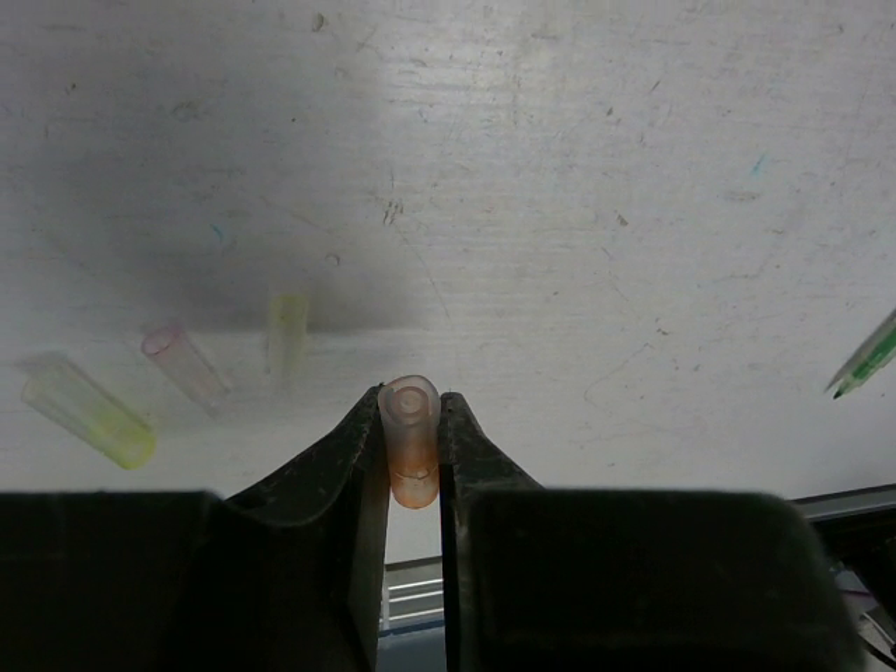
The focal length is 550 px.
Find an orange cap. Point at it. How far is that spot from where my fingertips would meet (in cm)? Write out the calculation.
Where the fingertips would meet: pixel (417, 403), depth ~ 14.9 cm
Orange cap: pixel (409, 445), depth ~ 12.7 cm
Ahead = object depth - fingertip depth = 12.7 - 14.9 = -2.2 cm
Right of the fingertips ~ -0.1 cm
Down from the fingertips ~ 0.7 cm
Straight-line distance = sqrt(ahead**2 + right**2 + down**2) = sqrt((-2.2)**2 + (-0.1)**2 + 0.7**2) = 2.3 cm
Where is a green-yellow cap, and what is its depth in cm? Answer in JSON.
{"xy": [87, 410], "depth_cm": 16.1}
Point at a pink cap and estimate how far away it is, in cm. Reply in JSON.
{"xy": [182, 361], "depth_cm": 15.6}
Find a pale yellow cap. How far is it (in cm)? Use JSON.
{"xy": [287, 331], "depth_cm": 15.7}
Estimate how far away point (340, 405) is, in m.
0.185
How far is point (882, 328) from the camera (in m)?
0.223
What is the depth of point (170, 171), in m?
0.118
